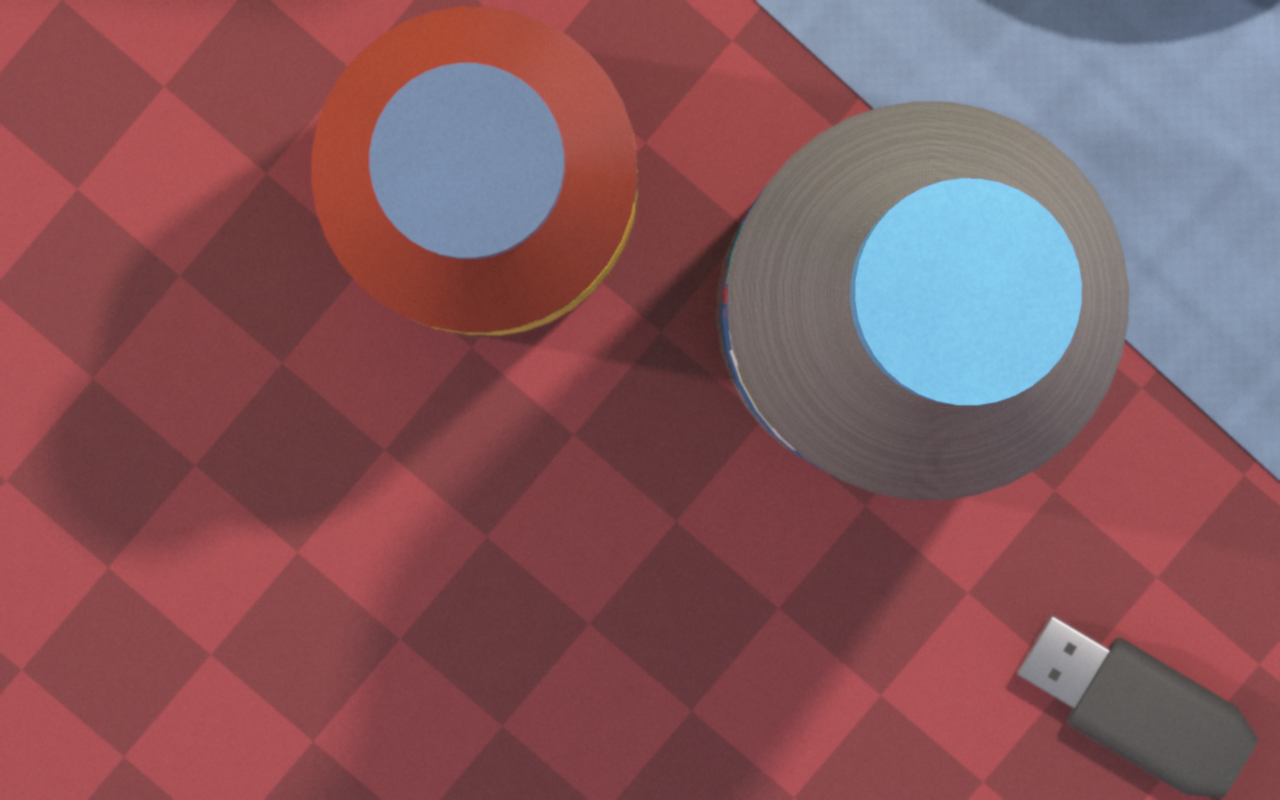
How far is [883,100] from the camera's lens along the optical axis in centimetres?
91.9

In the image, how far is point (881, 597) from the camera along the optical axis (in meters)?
0.92

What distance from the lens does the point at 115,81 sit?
92.0cm

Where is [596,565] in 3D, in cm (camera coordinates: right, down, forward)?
(-0.8, 2.9, 92.0)

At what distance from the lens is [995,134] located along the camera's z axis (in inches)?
30.32

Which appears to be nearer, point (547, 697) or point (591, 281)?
point (591, 281)

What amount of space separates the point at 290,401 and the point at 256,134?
1.87 inches

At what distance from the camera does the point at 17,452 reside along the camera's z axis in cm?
92.0

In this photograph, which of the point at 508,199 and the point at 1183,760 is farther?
the point at 1183,760

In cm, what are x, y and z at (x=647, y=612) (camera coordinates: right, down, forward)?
(0.1, 3.8, 92.0)

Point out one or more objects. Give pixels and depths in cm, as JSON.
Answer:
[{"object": "bottle", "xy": [475, 171], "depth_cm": 80.2}]

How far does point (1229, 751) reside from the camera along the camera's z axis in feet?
2.99

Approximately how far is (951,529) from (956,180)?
9.39 inches

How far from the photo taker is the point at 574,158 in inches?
32.30

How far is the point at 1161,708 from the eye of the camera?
91.2 centimetres

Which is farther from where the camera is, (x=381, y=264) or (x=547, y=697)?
(x=547, y=697)

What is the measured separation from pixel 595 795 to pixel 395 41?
6.20 inches

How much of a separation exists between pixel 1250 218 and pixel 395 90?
0.580ft
